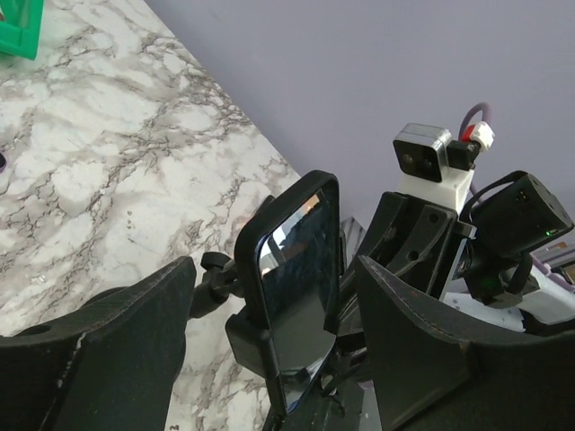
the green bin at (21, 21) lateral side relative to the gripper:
Left
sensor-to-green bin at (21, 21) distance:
38 centimeters
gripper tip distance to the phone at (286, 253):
2 centimeters
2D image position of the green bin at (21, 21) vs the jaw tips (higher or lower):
Higher
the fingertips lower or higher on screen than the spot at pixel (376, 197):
Lower
